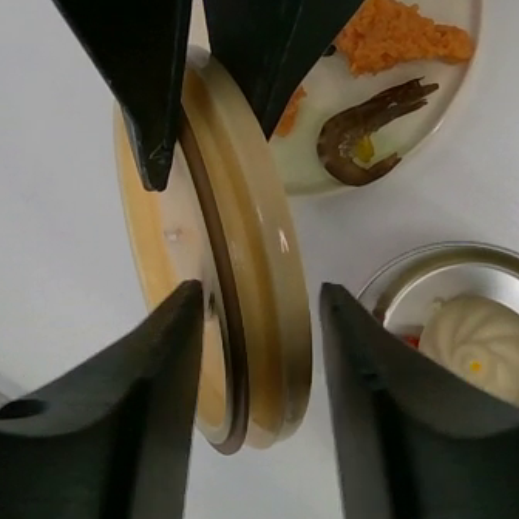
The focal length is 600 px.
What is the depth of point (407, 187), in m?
0.339
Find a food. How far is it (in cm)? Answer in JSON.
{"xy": [386, 34], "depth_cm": 31.1}
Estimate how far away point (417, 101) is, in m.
0.328
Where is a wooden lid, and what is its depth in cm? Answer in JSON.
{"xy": [218, 227], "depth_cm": 12.1}
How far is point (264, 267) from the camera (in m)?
0.118
